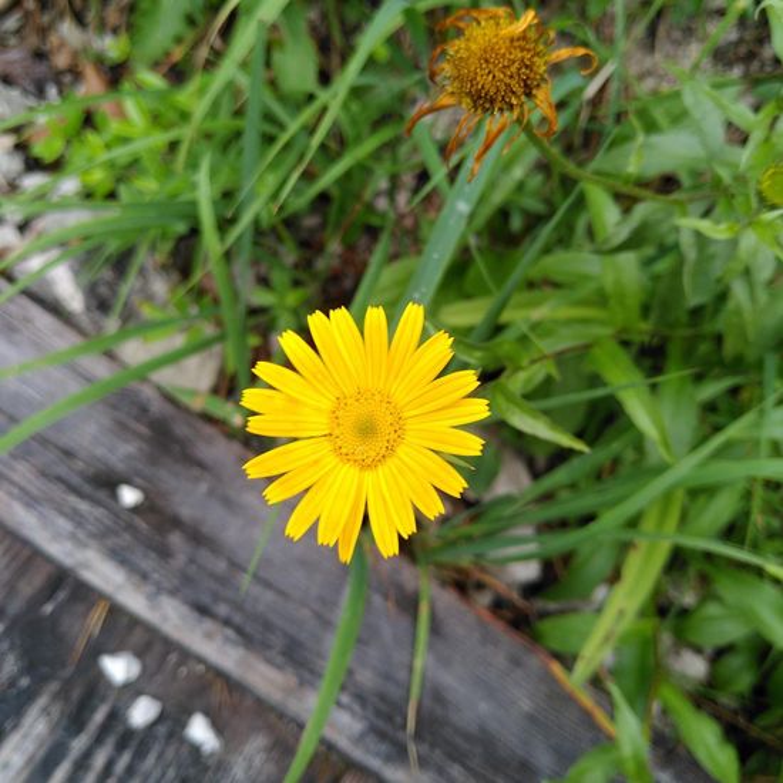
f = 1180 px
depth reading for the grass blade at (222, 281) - 269 mm
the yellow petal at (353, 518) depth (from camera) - 223 mm
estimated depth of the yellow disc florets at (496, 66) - 211 mm
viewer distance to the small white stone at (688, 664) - 307 mm
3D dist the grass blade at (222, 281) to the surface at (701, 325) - 114 mm
